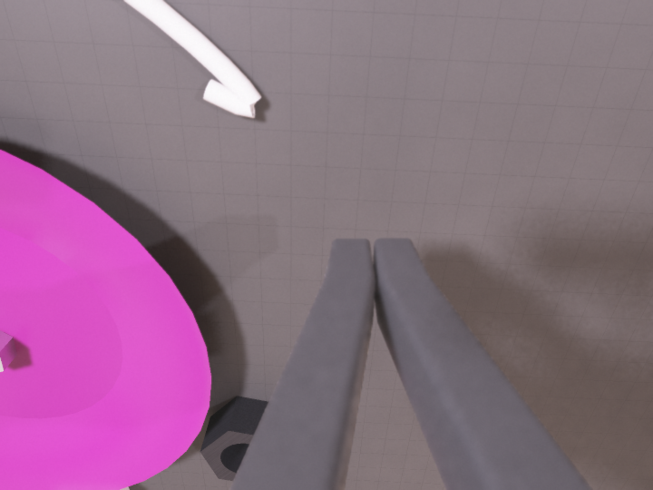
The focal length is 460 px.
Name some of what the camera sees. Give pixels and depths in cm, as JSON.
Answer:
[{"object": "nut", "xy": [229, 432], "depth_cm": 21.0}]

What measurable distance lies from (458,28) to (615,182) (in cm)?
8.2

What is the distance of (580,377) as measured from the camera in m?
0.216

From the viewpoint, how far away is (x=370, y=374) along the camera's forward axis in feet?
0.715

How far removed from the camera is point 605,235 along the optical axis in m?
0.176

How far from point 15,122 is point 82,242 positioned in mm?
47

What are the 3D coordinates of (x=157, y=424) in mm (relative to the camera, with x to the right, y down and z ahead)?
(-81, 86, 218)

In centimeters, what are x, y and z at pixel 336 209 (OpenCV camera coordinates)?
(0.4, -1.4, 17.3)

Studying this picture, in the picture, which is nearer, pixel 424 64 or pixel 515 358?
pixel 424 64

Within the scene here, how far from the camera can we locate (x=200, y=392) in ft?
0.651

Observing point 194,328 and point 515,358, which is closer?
point 194,328

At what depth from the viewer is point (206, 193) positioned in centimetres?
17.1

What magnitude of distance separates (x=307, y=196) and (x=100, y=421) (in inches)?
6.35

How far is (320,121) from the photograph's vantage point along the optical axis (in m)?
0.156

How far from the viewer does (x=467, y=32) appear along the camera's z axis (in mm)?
141

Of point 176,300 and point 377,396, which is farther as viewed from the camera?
point 377,396

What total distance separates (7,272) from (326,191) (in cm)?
13.5

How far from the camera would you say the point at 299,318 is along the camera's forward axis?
20.1 cm
